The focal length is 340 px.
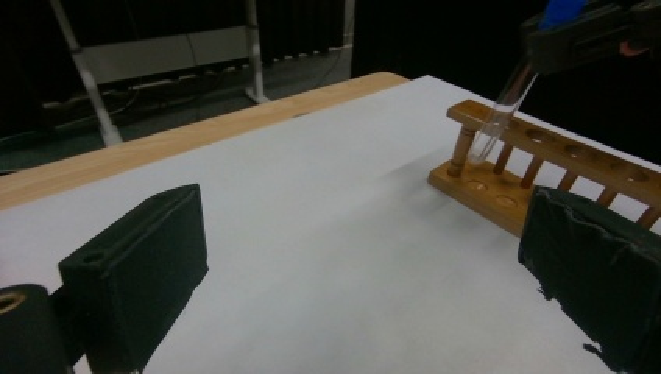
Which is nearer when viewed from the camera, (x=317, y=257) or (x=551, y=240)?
(x=551, y=240)

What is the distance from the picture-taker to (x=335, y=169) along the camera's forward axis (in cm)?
36.6

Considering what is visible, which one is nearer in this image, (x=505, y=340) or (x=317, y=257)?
(x=505, y=340)

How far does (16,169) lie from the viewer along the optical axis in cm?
132.5

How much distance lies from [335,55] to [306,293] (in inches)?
97.76

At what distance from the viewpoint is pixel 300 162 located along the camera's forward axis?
37.1 cm

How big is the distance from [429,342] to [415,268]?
5.9 cm

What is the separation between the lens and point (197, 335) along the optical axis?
21.7 centimetres

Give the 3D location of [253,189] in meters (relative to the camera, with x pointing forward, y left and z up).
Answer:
(0.333, 0.076, -0.002)

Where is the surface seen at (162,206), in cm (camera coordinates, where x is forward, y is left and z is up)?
(7.4, 3.7, -0.4)

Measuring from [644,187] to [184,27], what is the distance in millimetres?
2033

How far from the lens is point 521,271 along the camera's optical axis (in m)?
0.268

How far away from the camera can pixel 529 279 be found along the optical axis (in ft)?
0.859

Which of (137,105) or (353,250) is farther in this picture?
(137,105)

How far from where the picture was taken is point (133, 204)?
0.309 meters

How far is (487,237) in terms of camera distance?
0.295m

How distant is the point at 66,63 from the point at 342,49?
68.38 inches

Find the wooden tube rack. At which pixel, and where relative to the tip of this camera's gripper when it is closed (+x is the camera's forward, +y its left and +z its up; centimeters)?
[505,200], offset (20.1, -15.4, -0.4)
